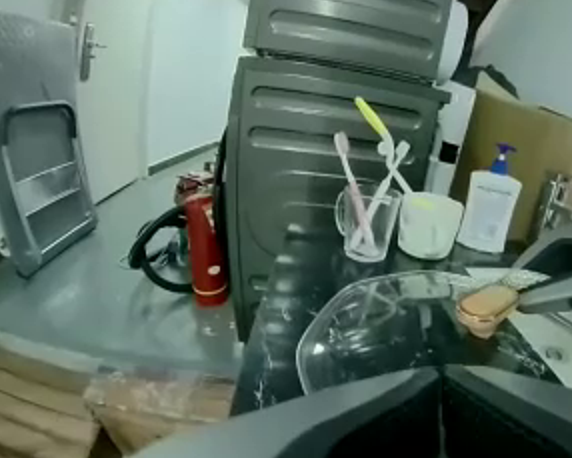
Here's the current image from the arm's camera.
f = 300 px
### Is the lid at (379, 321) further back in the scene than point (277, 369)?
yes

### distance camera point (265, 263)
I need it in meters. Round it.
It's roughly 0.90 m from the lens.

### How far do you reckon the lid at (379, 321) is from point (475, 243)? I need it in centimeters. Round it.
They're about 30 cm apart.

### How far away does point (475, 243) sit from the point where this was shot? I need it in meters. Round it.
Approximately 0.46 m.

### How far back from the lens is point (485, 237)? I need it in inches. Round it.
Point (485, 237) sits about 18 in away.

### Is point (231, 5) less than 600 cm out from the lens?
yes

